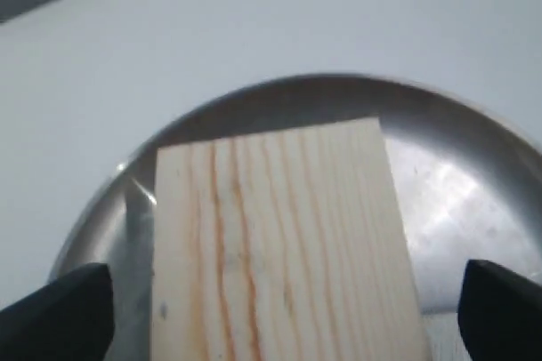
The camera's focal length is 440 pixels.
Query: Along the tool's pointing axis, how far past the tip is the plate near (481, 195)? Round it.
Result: about 4 inches
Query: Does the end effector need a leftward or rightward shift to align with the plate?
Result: right
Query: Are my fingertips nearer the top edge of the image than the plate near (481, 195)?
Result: no
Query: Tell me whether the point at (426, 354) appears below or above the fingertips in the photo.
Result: below
